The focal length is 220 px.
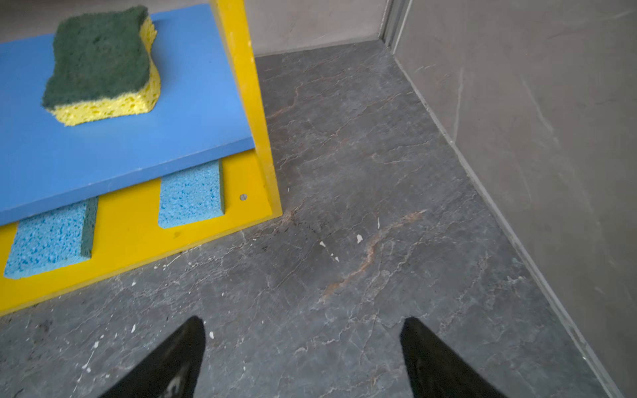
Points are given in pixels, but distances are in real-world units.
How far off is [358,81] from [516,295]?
1.221ft

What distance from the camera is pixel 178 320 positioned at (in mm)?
242

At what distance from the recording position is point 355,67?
426 millimetres

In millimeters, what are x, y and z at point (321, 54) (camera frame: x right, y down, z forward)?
(29, -270, 443)

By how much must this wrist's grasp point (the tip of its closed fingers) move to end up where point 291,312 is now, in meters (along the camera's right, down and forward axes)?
(-0.018, 0.066, 0.151)

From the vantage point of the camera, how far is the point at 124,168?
0.155 meters

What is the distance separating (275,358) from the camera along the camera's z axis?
228 millimetres

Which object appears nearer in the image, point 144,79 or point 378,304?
point 144,79

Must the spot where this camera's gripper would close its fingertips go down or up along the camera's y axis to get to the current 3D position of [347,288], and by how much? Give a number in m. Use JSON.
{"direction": "down", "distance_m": 0.045}

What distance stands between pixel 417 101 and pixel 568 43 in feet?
0.571

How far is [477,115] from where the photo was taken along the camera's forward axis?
1.142ft

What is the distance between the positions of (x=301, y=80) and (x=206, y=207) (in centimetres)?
27.9

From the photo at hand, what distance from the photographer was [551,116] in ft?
0.860

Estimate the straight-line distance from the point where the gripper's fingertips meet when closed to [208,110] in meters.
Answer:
0.165

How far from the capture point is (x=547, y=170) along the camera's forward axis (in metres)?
0.277

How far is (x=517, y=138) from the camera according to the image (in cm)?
30.2

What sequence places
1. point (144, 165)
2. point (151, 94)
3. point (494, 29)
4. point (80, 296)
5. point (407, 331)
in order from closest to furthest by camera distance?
point (407, 331) < point (144, 165) < point (151, 94) < point (80, 296) < point (494, 29)

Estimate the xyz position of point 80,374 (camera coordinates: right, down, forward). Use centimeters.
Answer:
(-22.4, 16.2, 22.1)

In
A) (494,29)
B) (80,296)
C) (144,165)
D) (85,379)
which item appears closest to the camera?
(144,165)

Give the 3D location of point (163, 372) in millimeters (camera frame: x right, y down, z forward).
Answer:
(-43, 48, 67)

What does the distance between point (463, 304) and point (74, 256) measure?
17.12 inches

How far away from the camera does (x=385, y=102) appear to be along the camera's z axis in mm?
387

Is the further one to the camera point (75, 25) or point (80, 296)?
point (80, 296)

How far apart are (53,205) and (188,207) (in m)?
0.126

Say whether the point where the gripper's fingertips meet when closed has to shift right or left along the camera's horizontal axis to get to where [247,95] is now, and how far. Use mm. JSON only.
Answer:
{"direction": "left", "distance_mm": 37}

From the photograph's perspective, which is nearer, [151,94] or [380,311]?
[151,94]

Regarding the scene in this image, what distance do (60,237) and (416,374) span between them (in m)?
0.364
